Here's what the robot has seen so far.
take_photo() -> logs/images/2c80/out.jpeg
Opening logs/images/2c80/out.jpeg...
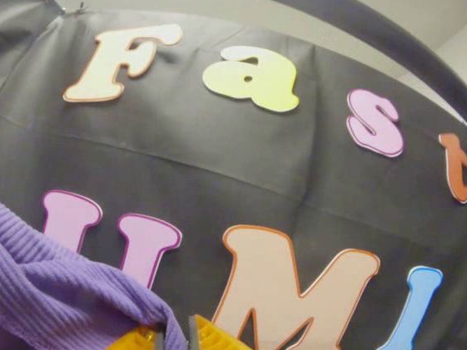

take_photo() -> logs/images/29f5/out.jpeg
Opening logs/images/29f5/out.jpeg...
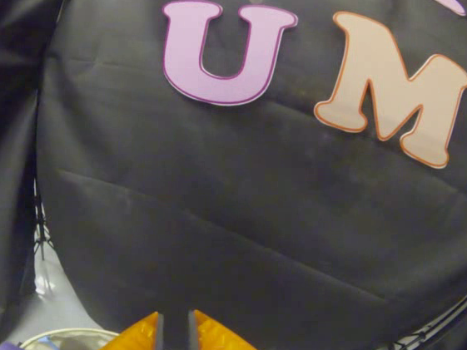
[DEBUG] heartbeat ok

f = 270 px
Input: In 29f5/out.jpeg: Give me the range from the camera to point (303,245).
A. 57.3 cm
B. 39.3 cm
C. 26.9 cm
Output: A
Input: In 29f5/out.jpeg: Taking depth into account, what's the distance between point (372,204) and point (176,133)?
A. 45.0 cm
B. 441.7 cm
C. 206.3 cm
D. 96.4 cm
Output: A
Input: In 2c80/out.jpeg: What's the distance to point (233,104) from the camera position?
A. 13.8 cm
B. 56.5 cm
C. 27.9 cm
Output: B
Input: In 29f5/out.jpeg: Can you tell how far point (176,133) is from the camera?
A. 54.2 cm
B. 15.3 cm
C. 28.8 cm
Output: A
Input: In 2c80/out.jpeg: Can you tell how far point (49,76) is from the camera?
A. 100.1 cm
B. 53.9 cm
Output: B
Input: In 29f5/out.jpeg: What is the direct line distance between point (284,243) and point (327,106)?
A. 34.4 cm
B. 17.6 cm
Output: A
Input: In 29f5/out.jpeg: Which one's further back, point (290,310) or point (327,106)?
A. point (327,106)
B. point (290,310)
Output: B
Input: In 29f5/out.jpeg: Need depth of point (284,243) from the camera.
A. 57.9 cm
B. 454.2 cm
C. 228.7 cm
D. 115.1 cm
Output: A
